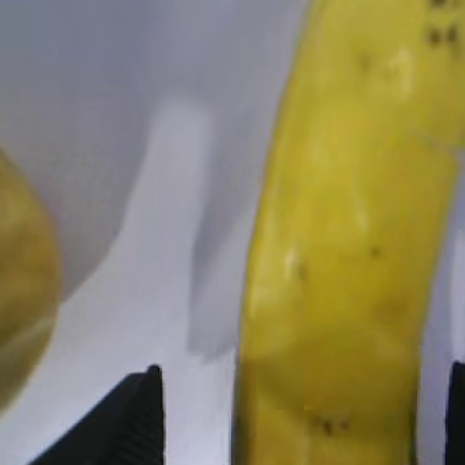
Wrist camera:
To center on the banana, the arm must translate right.
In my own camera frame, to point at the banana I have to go up.
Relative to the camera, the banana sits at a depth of 10 centimeters.
